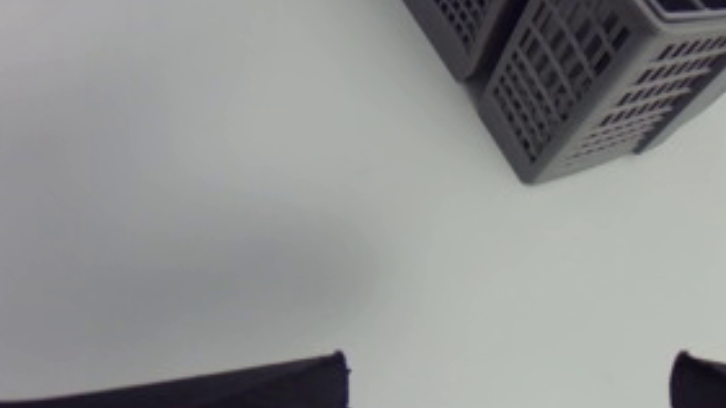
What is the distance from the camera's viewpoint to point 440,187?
0.257 meters

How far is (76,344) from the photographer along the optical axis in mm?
213

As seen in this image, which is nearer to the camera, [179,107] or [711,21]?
[711,21]

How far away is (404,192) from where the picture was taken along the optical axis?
25.4cm

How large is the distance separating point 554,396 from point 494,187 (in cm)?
9.6

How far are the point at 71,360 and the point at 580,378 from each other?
0.687ft

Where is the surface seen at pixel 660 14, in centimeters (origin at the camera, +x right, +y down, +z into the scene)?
(8.5, -5.8, 15.1)

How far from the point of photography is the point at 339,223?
0.804 feet

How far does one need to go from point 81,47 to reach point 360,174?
16.2cm

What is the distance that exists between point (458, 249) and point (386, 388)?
0.067m

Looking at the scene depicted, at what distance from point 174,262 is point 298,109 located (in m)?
0.088

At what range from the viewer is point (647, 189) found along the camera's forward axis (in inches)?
10.58

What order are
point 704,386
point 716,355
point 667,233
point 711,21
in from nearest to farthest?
point 704,386, point 711,21, point 716,355, point 667,233

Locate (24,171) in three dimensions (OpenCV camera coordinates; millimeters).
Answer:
(-160, -15, 241)

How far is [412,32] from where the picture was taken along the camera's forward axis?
0.295 metres

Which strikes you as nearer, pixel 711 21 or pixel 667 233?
pixel 711 21

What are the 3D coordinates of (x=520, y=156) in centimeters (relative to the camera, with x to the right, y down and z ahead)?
(7.0, -2.2, 25.4)

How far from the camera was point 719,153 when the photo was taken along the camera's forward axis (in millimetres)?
285

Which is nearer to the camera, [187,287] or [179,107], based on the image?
[187,287]

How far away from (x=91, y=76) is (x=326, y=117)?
0.122 meters

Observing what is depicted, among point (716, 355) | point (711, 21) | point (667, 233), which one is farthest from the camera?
point (667, 233)

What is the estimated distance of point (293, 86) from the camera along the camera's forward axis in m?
0.272

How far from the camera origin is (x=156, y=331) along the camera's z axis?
0.717 feet
